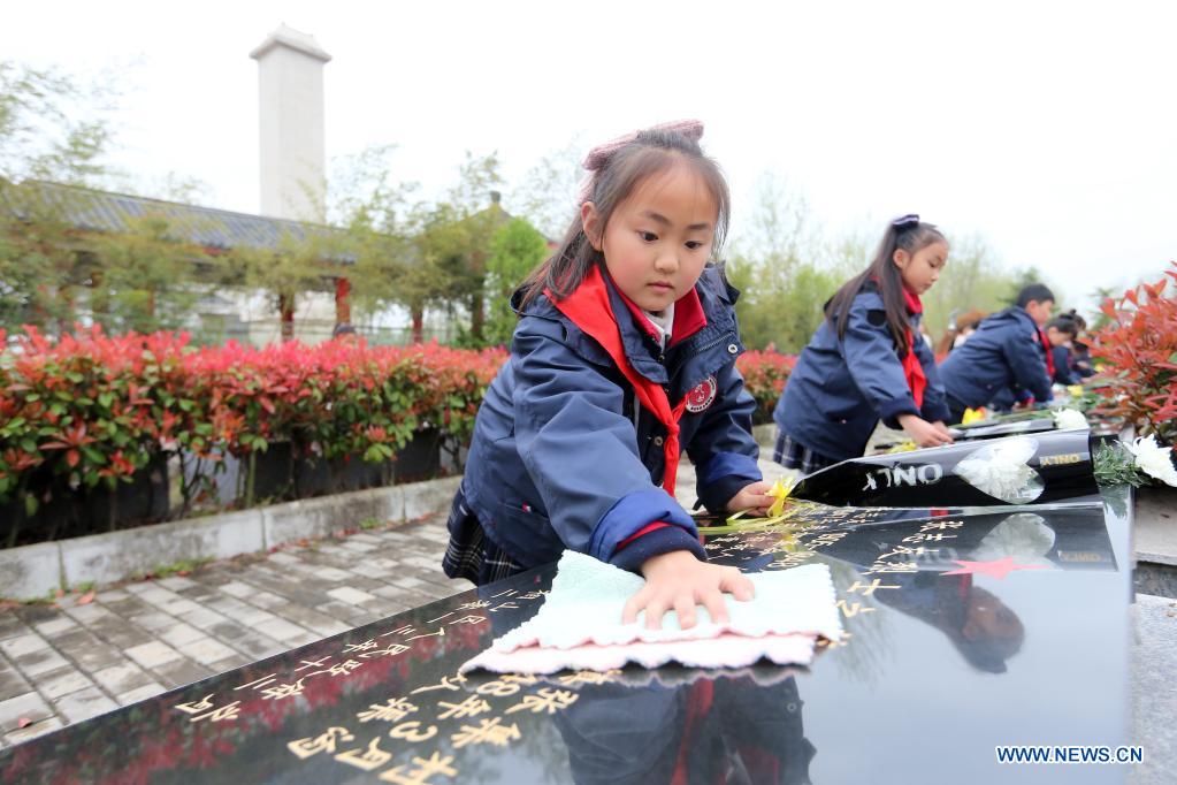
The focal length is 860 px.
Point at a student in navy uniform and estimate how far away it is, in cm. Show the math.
Location: (620, 390)
Endpoints: (624, 620), (666, 126)
Size in the image = sqrt((666 - 624)**2 + (620 - 126)**2) = 496 px
Actual size ~ 45.6 cm
Depth = focal length * actual size / size in the image = 860 * 45.6 / 496 = 79.1 cm
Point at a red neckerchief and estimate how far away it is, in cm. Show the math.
Location: (609, 337)
Endpoints: (580, 283), (672, 495)
Size in the image = sqrt((672 - 580)**2 + (495 - 283)**2) = 231 px
Actual size ~ 21.3 cm
Depth = focal length * actual size / size in the image = 860 * 21.3 / 231 = 79.3 cm
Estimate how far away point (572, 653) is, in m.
0.538
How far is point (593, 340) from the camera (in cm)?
77.8
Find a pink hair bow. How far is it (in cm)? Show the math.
Location: (627, 139)
Endpoints: (585, 168), (700, 120)
Size in the image = sqrt((700 - 585)**2 + (168 - 120)**2) = 125 px
Actual size ~ 12.4 cm
Depth = focal length * actual size / size in the image = 860 * 12.4 / 125 = 85.3 cm
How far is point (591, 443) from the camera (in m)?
0.680
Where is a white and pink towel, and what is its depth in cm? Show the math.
Location: (705, 642)
Endpoints: (461, 668), (835, 615)
Size in the image = sqrt((835 - 461)**2 + (668 - 615)**2) = 378 px
Actual size ~ 24.3 cm
Depth = focal length * actual size / size in the image = 860 * 24.3 / 378 = 55.3 cm
